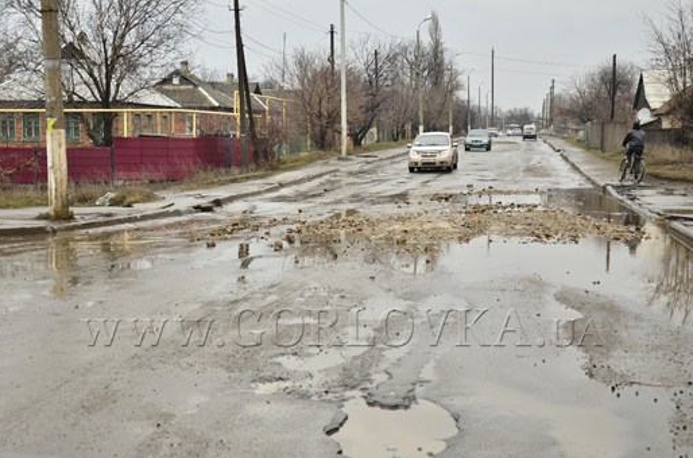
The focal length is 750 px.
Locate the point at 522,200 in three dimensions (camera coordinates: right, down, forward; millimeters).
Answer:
(4503, -743, 19154)

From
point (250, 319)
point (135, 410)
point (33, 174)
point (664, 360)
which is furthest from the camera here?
point (33, 174)

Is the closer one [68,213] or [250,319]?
[250,319]

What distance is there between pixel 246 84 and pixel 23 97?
41.5 ft

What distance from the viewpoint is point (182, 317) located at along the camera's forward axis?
278 inches

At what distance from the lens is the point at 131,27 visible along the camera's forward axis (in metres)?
36.5

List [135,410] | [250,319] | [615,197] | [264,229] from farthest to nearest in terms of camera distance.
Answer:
[615,197], [264,229], [250,319], [135,410]

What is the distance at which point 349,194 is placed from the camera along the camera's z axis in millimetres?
21875

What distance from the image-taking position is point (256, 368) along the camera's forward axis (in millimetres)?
5527

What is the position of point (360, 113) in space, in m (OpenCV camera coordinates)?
(0.91, -7.43, 48.05)

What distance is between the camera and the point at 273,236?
511 inches

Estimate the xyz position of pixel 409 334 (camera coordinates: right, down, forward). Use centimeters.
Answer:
(54, 91, 643)

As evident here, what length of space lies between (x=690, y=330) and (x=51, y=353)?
5.42 m

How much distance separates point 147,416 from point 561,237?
932 centimetres

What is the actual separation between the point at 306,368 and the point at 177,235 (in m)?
8.48

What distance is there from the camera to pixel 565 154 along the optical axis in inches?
1720

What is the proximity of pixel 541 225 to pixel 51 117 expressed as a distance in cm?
957

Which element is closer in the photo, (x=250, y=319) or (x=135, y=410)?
(x=135, y=410)

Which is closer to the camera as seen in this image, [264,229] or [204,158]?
[264,229]

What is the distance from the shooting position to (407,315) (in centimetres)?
709

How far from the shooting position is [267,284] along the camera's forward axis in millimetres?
8565

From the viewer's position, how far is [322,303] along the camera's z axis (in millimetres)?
7590

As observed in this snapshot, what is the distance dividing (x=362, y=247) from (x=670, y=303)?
4.80 meters
